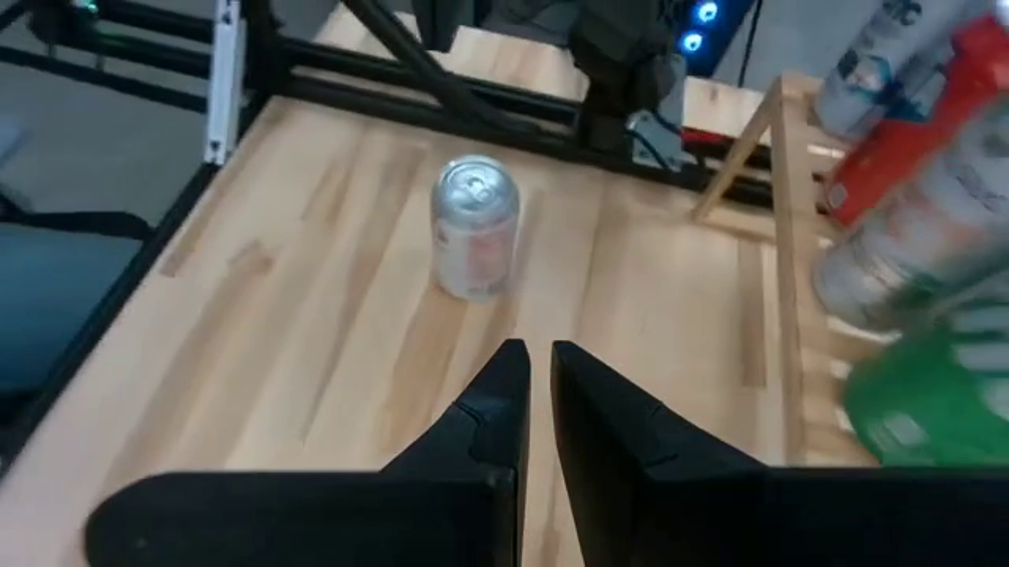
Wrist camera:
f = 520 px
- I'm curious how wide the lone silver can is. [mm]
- Roughly 61 mm.
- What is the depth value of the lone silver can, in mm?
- Roughly 354 mm.
